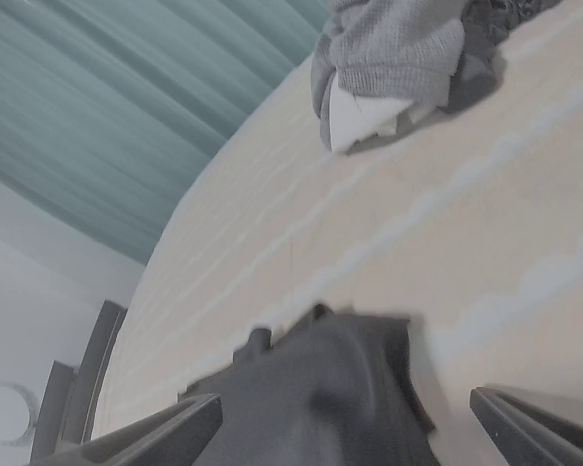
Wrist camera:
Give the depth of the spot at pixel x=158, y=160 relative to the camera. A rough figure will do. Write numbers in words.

One hundred seventy-three centimetres.

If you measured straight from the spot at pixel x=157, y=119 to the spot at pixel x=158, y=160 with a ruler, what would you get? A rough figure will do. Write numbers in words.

Twenty-nine centimetres.

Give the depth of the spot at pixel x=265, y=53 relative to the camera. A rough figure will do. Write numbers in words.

One hundred twenty-five centimetres.

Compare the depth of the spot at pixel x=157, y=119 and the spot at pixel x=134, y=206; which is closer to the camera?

The spot at pixel x=157, y=119.

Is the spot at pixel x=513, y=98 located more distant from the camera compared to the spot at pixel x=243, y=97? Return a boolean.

False

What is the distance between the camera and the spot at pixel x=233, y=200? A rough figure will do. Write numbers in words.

Fifty centimetres.

